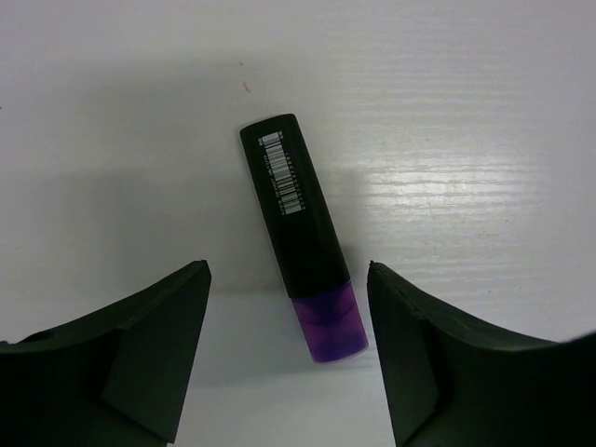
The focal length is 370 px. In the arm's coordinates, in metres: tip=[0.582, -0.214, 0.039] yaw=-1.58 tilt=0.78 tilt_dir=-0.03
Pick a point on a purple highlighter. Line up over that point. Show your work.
Purple highlighter: at (303, 237)
Going straight down, the gripper lands at: (285, 268)
Error right in the picture ≈ 0.008 m
Error up in the picture ≈ 0.013 m
Picture right, in the arm's axes = (cos(yaw), sin(yaw)) = (cos(-1.58), sin(-1.58)) = (-0.009, -1.000)
Picture up, in the arm's axes = (-sin(yaw), cos(yaw)) = (1.000, -0.009)
Move = error right × picture right + error up × picture up = 0.008 × (-0.009, -1.000) + 0.013 × (1.000, -0.009) = (0.013, -0.008) m
Target = tip + move = (0.582, -0.214) + (0.013, -0.008) = (0.595, -0.222) m
Distance to move = √(0.013² + (-0.008)²) = 0.015 m
Already lined up (within 0.02 m)? 0.015 < 0.02, so yes
